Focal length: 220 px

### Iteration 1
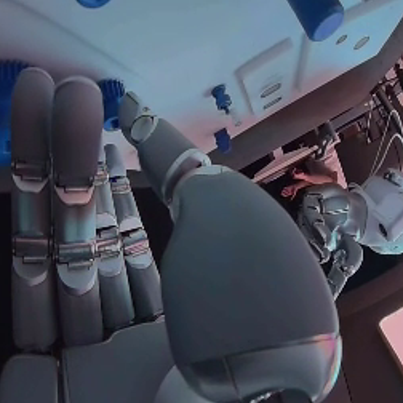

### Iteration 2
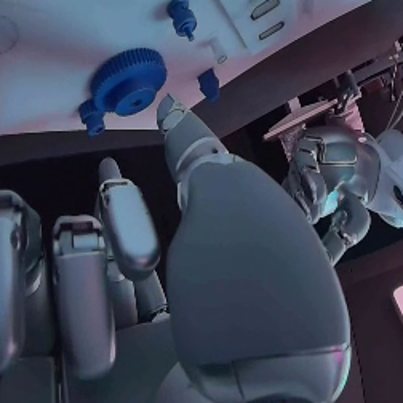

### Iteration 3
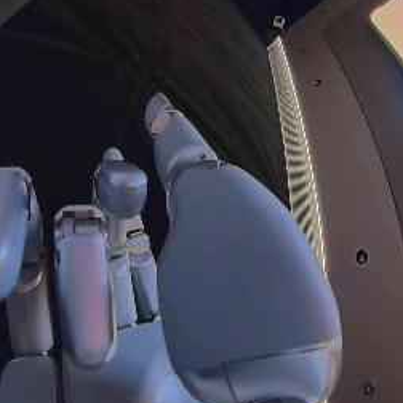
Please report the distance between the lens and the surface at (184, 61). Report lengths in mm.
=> 1166
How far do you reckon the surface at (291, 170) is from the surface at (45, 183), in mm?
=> 1744
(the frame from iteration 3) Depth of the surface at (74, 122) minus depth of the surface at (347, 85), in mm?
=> -966
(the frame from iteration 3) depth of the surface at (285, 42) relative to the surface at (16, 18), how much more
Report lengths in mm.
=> 2061
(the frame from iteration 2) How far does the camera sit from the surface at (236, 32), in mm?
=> 161
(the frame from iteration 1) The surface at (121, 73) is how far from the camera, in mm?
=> 110
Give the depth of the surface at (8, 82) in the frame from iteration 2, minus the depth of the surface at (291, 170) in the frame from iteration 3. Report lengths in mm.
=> -1671
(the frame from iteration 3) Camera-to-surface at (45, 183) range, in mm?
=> 548
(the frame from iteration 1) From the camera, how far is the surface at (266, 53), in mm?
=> 156
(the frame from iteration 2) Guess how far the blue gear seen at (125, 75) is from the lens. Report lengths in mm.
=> 129
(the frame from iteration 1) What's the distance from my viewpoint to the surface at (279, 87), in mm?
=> 210
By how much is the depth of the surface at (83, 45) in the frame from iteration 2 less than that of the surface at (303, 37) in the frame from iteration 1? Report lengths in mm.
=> 54
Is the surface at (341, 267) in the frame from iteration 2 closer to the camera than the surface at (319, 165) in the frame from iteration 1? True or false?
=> false
